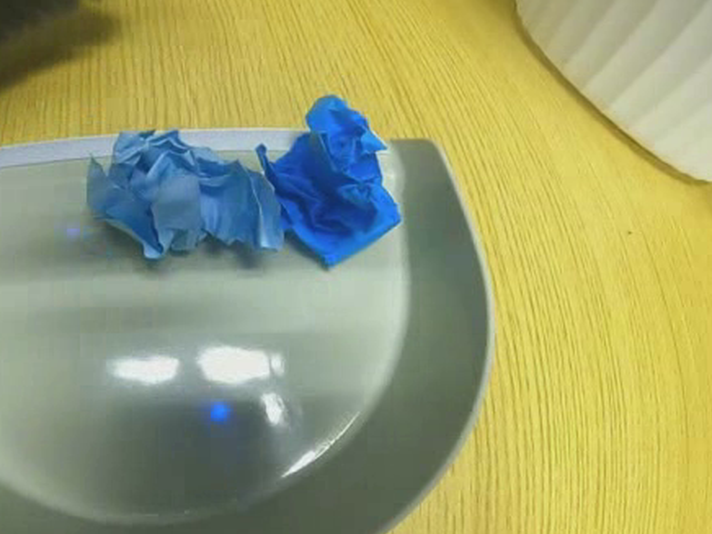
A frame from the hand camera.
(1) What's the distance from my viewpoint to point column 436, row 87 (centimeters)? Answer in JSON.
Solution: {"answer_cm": 25.4}
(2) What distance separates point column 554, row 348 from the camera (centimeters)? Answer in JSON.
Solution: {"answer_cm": 21.1}
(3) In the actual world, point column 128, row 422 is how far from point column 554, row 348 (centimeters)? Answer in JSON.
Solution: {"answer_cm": 17.2}
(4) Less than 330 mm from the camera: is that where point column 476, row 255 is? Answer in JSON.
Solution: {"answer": true}
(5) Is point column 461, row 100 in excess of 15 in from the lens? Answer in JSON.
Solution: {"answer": false}
